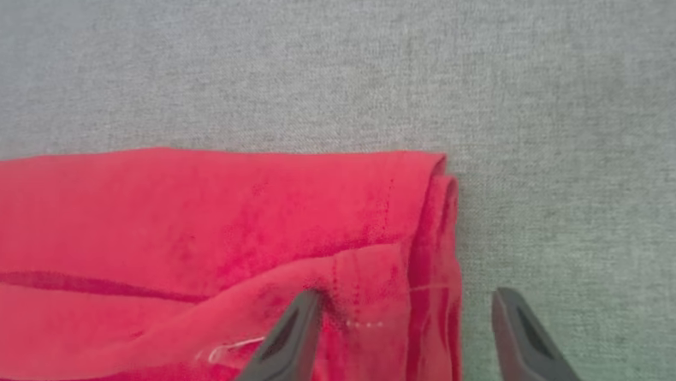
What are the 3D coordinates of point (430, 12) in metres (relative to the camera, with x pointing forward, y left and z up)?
(0.168, -0.037, 0.070)

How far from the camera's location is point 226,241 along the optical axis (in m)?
0.151

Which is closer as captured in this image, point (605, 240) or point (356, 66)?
point (605, 240)

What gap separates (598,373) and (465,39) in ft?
0.406

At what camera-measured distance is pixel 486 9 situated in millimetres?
160

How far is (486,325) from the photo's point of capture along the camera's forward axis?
0.123 m

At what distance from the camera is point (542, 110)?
140mm

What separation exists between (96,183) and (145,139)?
0.027m

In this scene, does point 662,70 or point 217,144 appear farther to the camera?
point 217,144

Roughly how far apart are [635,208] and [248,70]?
0.155 metres

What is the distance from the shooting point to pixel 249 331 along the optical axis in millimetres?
129

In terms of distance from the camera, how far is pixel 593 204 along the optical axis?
124 mm

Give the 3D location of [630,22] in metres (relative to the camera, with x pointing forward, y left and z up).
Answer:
(0.139, -0.103, 0.060)

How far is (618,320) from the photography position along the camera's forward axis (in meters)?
0.111

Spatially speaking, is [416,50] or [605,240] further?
[416,50]

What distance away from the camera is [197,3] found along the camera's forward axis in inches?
8.27

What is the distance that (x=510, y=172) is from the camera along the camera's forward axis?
0.136 m

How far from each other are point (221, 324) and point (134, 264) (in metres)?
0.051

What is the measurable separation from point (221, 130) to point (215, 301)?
0.249ft

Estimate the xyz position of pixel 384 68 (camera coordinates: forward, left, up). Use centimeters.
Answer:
(16.6, -1.8, 4.7)
